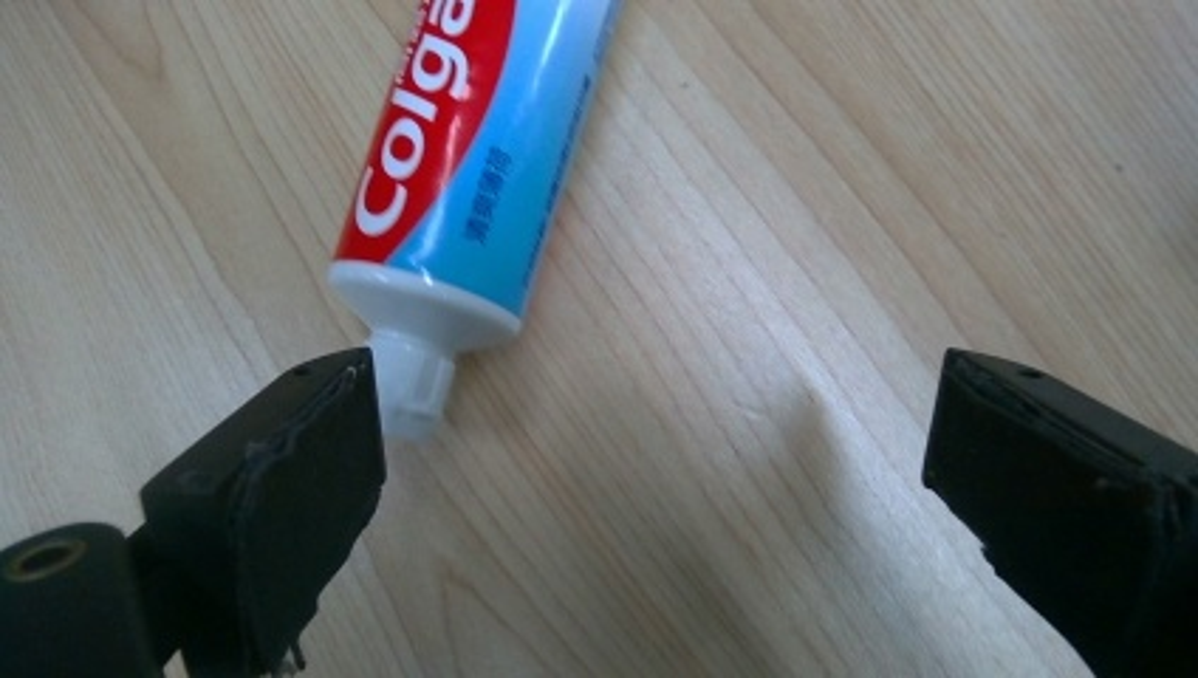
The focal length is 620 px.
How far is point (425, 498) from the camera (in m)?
0.13
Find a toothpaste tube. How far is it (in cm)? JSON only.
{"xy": [493, 88], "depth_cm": 11.1}
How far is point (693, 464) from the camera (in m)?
0.13
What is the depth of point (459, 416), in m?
0.14
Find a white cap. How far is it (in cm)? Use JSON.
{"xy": [413, 365], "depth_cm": 11.1}
